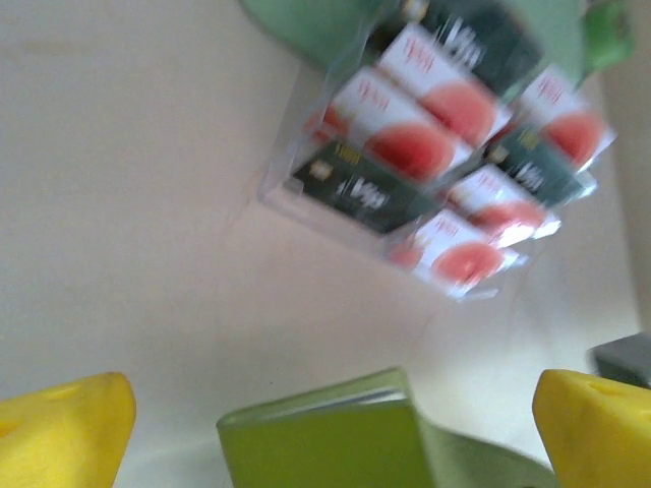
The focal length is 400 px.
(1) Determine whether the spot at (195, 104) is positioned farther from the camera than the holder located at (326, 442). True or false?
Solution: true
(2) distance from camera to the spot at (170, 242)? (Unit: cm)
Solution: 20.3 cm
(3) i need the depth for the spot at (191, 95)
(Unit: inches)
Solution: 8.6 in
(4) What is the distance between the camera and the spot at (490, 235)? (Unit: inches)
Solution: 11.2 in
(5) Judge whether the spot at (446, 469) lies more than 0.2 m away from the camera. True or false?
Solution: false
